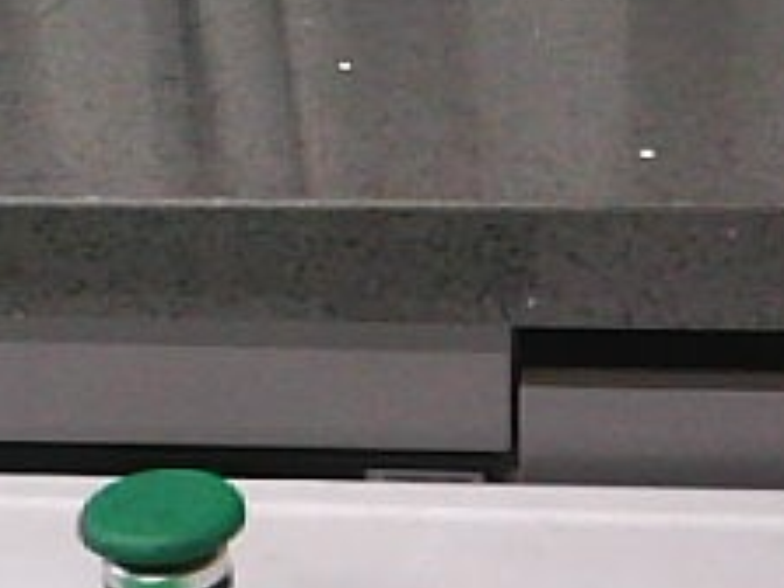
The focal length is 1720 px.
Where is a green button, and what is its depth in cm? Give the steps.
Pixel: (159, 519)
Edge pixels: (82, 519), (243, 519)
Span in pixels = 243 − 82 = 161 px
Real span ≈ 3.6 cm
Depth = focal length × real span ÷ span in pixels = 1720 × 3.6 ÷ 161 = 38.5 cm
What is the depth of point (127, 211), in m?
0.523
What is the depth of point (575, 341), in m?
0.553
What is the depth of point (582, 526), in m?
0.534
